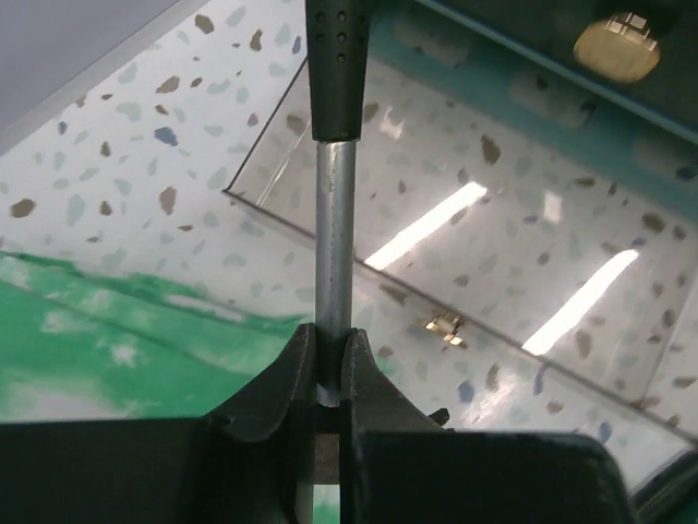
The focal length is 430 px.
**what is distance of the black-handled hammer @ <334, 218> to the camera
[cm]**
roughly 13.1 cm

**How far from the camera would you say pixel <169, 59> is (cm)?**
roughly 34.6 cm

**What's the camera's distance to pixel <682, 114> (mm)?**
roughly 245 mm

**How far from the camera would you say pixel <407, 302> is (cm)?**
roughly 31.8 cm

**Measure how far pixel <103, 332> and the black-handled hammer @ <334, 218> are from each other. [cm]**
roughly 20.5 cm

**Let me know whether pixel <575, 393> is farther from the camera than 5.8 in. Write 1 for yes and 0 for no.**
1

